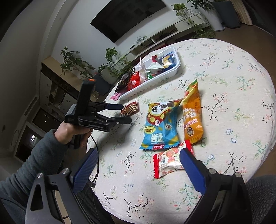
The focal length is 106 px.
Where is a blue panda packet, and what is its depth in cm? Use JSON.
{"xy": [160, 125], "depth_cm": 17.7}
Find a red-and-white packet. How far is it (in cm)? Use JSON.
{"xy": [170, 162], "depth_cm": 14.2}
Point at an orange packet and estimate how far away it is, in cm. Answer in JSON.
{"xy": [192, 112], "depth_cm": 15.3}
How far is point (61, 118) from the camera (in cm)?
416.2
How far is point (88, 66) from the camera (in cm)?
218.3
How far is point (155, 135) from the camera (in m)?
0.179
